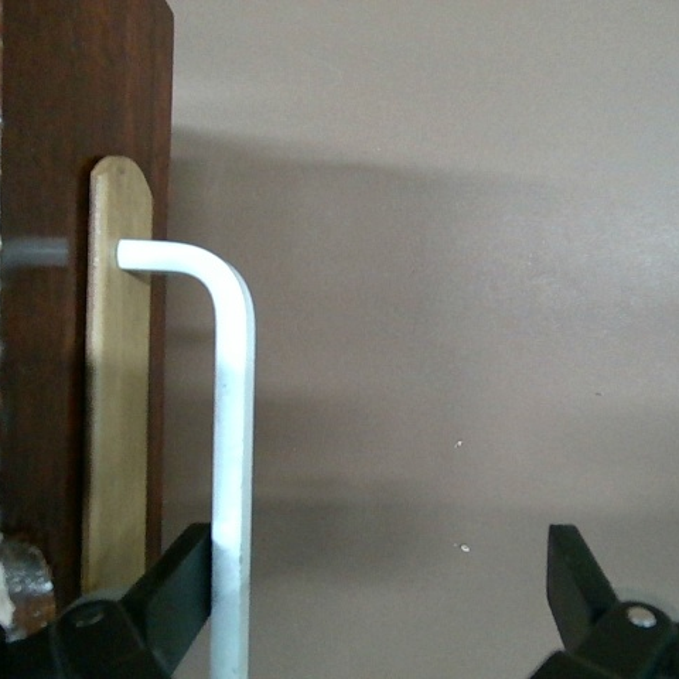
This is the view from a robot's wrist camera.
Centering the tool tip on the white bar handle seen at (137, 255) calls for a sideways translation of 0.06 metres left.
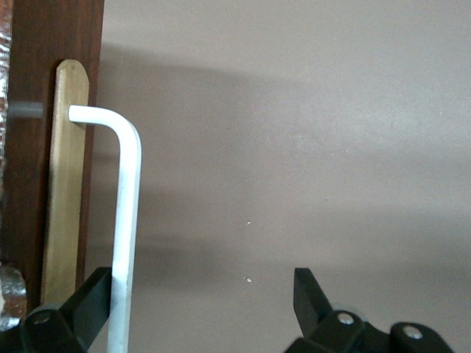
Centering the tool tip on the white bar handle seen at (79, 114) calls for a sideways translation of 0.06 metres left.
